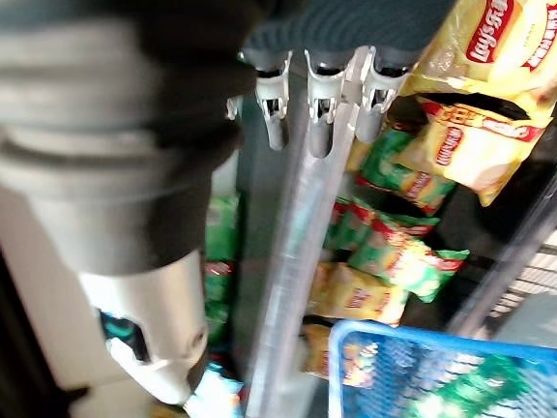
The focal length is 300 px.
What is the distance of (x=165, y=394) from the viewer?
4.10 inches

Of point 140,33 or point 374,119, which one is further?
point 374,119

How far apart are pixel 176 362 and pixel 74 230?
5.5 centimetres

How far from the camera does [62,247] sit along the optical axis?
2.63 inches

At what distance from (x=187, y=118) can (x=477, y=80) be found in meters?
0.421

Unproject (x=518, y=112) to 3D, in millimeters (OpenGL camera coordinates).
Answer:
(321, 128, -415)

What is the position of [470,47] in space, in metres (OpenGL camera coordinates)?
(0.219, 0.184, -0.357)

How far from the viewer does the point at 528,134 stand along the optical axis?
411 mm

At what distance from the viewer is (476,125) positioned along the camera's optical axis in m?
0.426

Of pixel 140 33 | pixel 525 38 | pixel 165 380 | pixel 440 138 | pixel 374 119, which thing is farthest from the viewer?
pixel 440 138

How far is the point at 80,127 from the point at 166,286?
0.044 m

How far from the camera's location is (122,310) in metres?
0.078

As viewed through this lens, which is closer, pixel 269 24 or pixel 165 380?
pixel 269 24

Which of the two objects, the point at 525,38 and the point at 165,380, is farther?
the point at 525,38

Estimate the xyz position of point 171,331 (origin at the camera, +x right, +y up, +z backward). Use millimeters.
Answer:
(-31, -35, -87)

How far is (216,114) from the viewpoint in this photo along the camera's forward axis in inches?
2.43

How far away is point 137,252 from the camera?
0.068 meters

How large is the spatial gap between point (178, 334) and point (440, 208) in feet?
2.090

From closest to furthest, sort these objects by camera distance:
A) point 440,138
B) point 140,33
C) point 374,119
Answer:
point 140,33
point 374,119
point 440,138

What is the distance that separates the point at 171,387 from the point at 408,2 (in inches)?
5.13

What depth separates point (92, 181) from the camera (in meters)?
0.054

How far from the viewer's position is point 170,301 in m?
0.081

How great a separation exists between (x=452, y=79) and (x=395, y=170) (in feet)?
0.684
